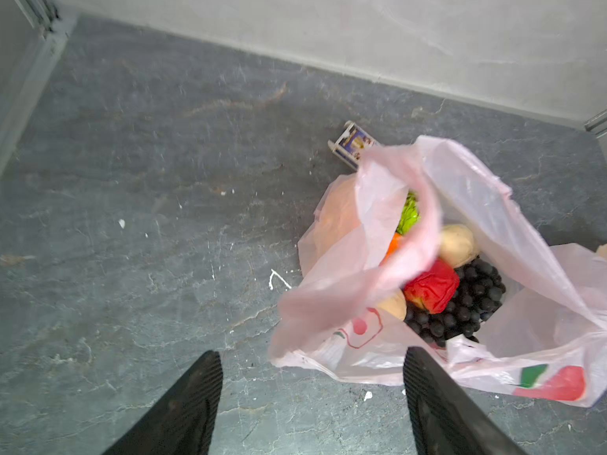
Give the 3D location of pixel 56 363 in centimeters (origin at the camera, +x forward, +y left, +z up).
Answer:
(30.1, 26.4, -13.6)

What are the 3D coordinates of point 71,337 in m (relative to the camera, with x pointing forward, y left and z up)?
(0.310, 0.257, -0.113)

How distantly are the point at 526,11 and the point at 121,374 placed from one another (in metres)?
0.766

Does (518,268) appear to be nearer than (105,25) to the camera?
Yes

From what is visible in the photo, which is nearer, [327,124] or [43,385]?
[43,385]

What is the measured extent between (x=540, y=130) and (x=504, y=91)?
121 millimetres

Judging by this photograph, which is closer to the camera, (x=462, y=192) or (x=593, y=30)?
(x=462, y=192)

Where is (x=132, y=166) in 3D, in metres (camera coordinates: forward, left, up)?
(0.379, 0.239, 0.081)

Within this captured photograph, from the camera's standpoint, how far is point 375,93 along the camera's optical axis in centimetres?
50.6

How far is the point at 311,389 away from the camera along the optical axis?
335 millimetres

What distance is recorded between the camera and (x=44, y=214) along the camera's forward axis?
342mm

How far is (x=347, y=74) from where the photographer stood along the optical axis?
1.667ft

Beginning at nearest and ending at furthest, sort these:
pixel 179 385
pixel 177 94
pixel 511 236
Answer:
pixel 179 385 → pixel 511 236 → pixel 177 94

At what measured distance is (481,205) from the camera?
9.37 inches

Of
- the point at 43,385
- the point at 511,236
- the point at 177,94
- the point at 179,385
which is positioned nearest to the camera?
the point at 179,385

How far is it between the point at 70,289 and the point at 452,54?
0.698 meters

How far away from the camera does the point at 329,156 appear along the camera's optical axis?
443 mm

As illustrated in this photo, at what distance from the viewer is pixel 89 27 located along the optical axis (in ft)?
1.425

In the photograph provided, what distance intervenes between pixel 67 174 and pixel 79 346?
20.6 centimetres

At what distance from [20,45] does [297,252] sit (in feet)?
1.786

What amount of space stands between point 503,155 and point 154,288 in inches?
25.98

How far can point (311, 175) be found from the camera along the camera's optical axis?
42.6 centimetres

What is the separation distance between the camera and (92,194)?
358mm
